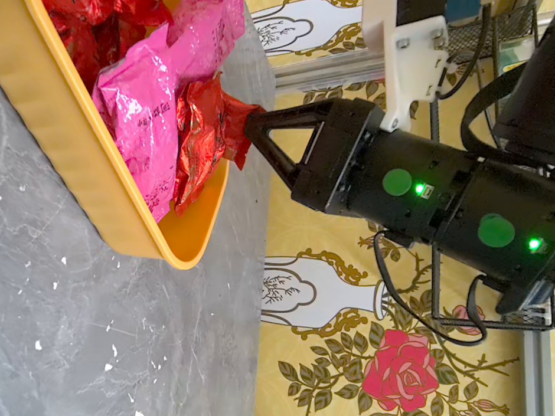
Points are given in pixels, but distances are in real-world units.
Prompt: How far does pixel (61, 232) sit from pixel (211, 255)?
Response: About 274 mm.

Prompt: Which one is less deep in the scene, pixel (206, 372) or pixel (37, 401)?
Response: Pixel (37, 401).

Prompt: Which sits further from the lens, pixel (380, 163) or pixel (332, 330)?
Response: Pixel (332, 330).

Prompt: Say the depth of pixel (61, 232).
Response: About 243 mm.

